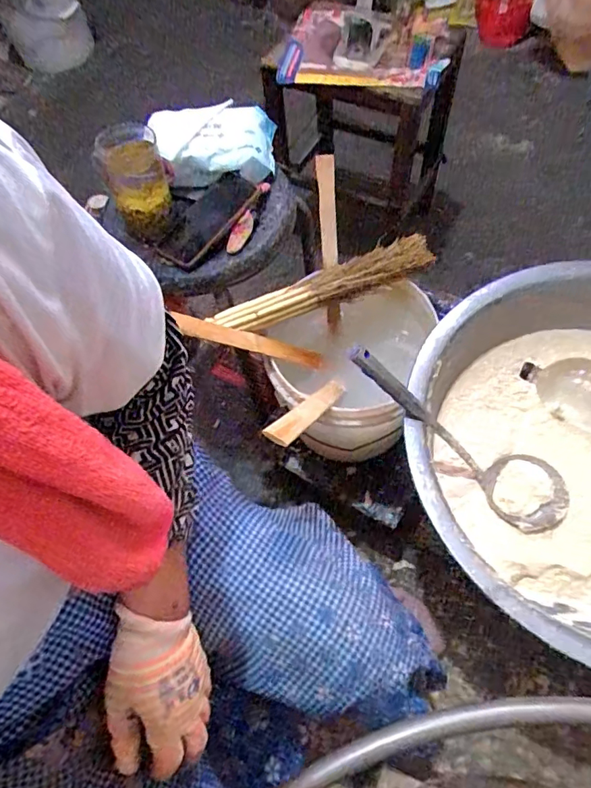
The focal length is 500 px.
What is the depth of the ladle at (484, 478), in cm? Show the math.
Edges: (349, 358), (569, 495)
Actual size across the view ≈ 33.7 cm
Size in the image = √((569 − 349)² + (495 − 358)²) = 259 px
Depth = focal length × actual size / size in the image = 500 × 33.7 / 259 = 65.1 cm
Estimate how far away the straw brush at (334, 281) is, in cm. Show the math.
Edges: (220, 325), (427, 244)
Actual size across the view ≈ 32.1 cm
Size in the image = √((427 − 220)² + (325 − 244)²) = 222 px
Depth = focal length × actual size / size in the image = 500 × 32.1 / 222 = 72.3 cm
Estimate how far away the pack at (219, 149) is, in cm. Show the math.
Edges: (148, 126), (276, 126)
Actual size across the view ≈ 19.5 cm
Size in the image = 276 − 148 = 128 px
Depth = focal length × actual size / size in the image = 500 × 19.5 / 128 = 76.2 cm
